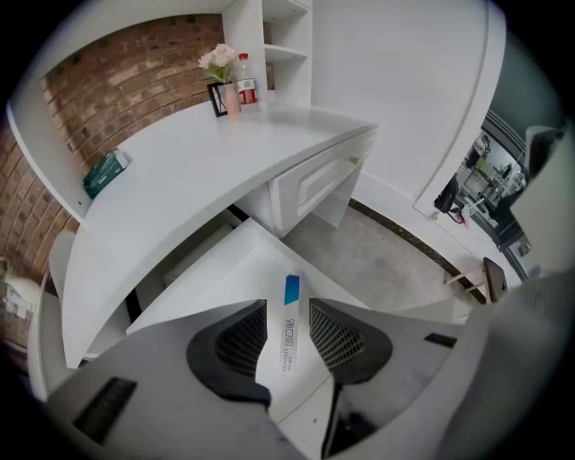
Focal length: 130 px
1. What is the depth value of the point at (224, 269)?
Close to 26.0 cm.
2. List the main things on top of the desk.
Flowers in a vase, a bottle, a dark frame and a green packet
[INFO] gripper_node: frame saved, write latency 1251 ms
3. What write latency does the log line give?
1251 ms
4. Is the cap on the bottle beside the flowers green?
No, the cap is red.
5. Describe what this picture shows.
A gripper holds a slim white and blue packet near a white desk in a room with a brick-patterned wall.
6. Compare the depth of the curved white table at (206, 161) and the surface at (393, 191); which is closer to the camera?
I'd say the curved white table at (206, 161).
7. How far away does the surface at (191, 175) sit from the point where this was shot?
I'd estimate 14.9 cm.
